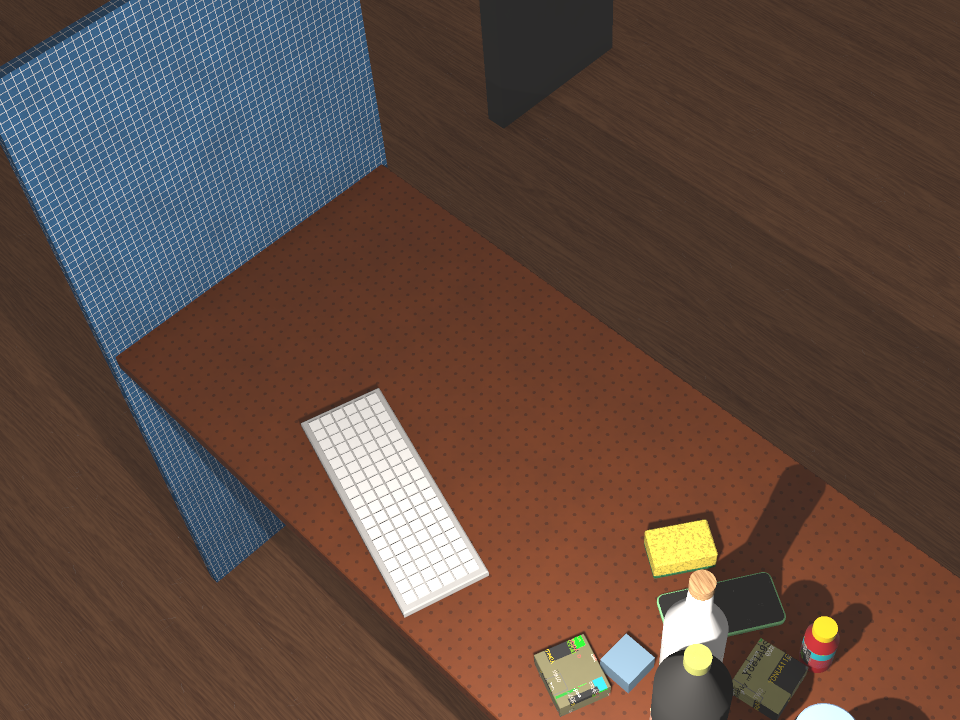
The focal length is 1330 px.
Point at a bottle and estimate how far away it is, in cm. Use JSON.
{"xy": [691, 687], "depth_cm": 143.3}
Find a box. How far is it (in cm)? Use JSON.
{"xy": [768, 679], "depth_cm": 169.2}
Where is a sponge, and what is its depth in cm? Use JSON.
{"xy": [680, 548], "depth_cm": 179.9}
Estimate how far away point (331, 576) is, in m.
2.70
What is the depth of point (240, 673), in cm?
259.1
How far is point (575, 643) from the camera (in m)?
1.74
